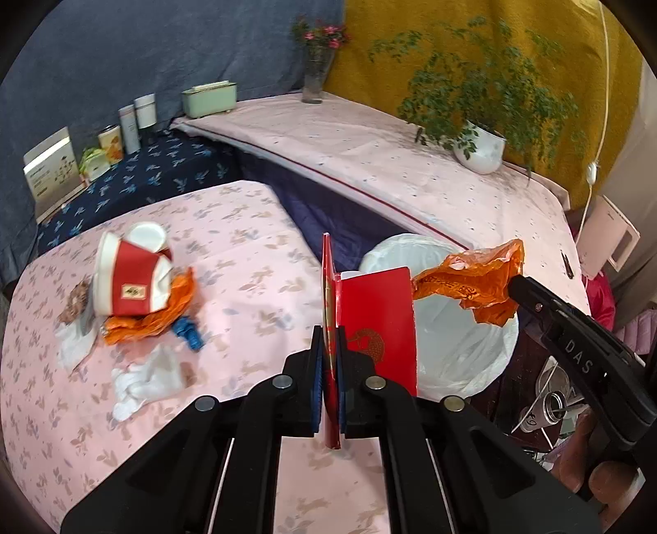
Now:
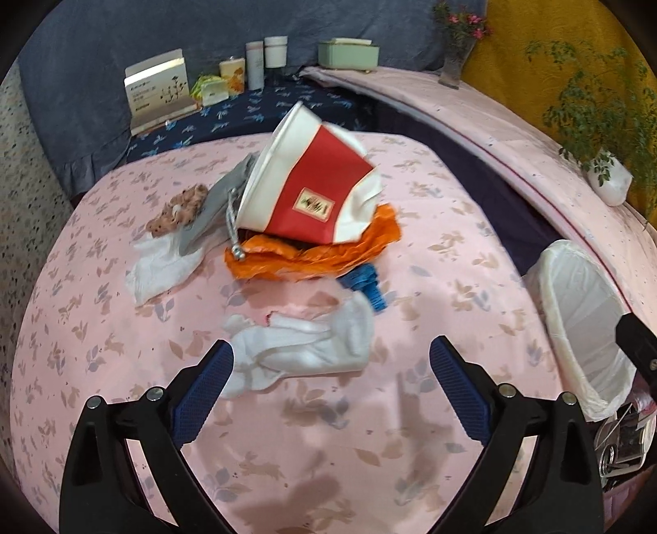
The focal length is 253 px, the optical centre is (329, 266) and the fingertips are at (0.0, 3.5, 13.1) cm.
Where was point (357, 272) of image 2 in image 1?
[176, 325]
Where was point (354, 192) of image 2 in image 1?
[155, 275]
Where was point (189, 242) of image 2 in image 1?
[85, 326]
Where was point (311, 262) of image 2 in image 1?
[145, 326]
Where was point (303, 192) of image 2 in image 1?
[124, 286]
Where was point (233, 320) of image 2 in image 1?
[114, 372]
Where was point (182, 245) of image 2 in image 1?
[82, 328]
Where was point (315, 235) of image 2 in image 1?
[140, 310]
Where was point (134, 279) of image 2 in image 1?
[62, 358]
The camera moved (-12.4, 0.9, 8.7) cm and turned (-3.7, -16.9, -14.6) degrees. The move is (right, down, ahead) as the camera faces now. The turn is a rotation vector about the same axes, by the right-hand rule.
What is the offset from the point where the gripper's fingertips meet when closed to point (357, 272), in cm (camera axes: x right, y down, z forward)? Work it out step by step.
In image 1: (176, 325)
Lens distortion: too large to triangulate
Depth ≈ 19.6 cm
Right of the camera = (x - centre x) × depth / focal length = (357 - 329) × 19.6 / 253 = 2.2 cm
Down from the camera = (y - centre y) × depth / focal length = (272 - 266) × 19.6 / 253 = 0.5 cm
From the fingertips = (right, down, depth) - fingertips = (2.2, 0.5, 19.6) - (0.0, 3.5, 13.1) = (2.2, -3.0, 6.5) cm
Between the fingers? no
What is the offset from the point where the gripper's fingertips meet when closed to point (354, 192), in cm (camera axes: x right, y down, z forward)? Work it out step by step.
In image 1: (155, 275)
Lens distortion: too large to triangulate
Depth ≈ 17.3 cm
Right of the camera ≈ 1.8 cm
Down from the camera ≈ -5.3 cm
From the fingertips = (right, down, depth) - fingertips = (1.8, -5.3, 17.3) - (0.0, 3.5, 13.1) = (1.8, -8.8, 4.2) cm
Between the fingers? no
